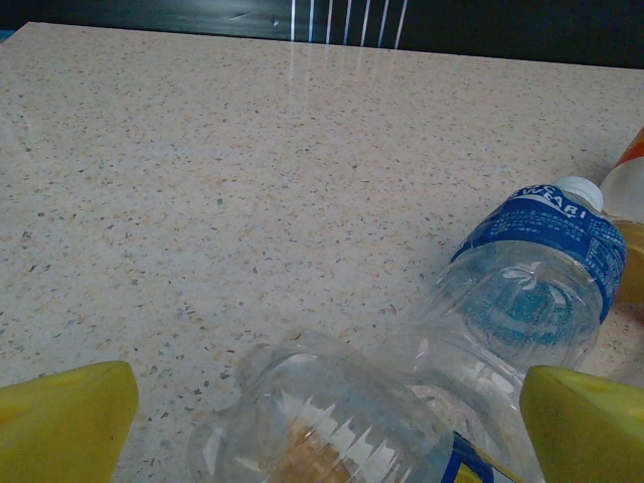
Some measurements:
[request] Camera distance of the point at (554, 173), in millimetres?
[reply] 288 mm
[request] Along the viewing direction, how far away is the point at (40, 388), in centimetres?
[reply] 7.5 cm
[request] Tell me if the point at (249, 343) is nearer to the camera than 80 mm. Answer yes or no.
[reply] no
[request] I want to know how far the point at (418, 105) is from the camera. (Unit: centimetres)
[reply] 33.7 cm
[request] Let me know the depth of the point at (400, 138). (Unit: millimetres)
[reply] 300 mm
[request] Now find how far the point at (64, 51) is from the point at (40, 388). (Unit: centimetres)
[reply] 37.7 cm
